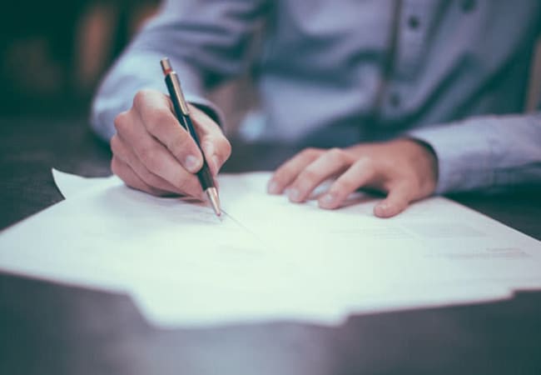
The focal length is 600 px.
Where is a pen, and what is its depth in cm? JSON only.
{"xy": [190, 127], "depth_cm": 46.4}
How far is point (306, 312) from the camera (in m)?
0.325
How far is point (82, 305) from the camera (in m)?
0.317
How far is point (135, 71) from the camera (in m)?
0.642
